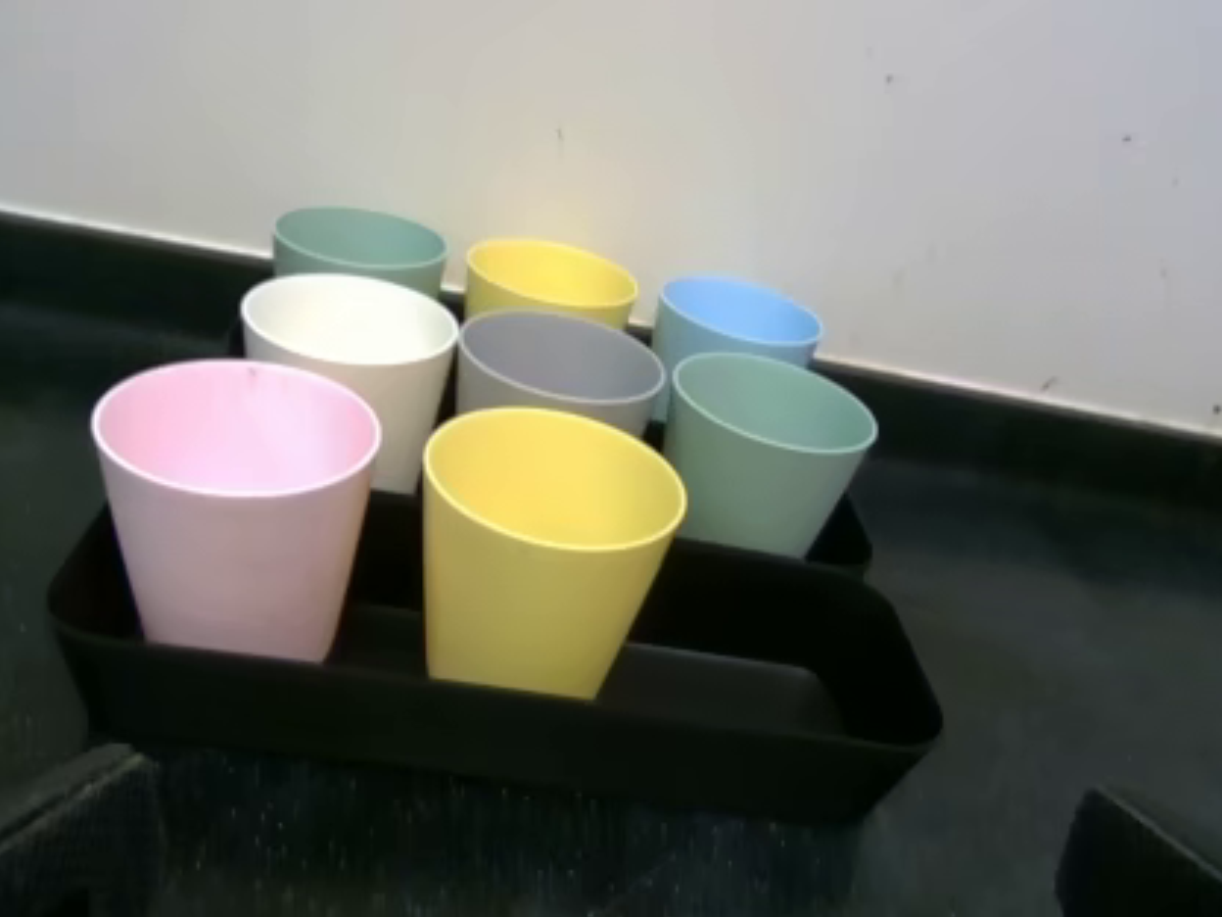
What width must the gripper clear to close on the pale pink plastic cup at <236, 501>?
Around 6.7 cm, I'd say.

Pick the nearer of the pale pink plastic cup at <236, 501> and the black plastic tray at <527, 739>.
Pretty sure it's the pale pink plastic cup.

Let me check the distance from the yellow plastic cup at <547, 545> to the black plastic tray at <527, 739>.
About 6.2 cm, straight-line.

